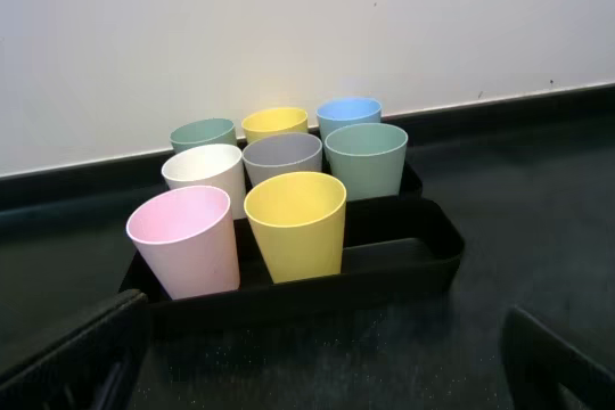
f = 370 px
How much distance separates the camera from the yellow cup at (295, 203)? A rough figure will do.
Answer:
29 cm
Of the two, the pale pink cup at (204, 273) and the black tray at (403, 243), which is closest to the camera?
Answer:
the pale pink cup
What gripper opening do I need for the pale pink cup at (204, 273)? A rough figure will do.
Answer:
6 cm
Before the grasp: does the yellow cup at (295, 203) fit within a 10 cm grip aperture? Write 1 for yes and 0 for no.
Answer:
1
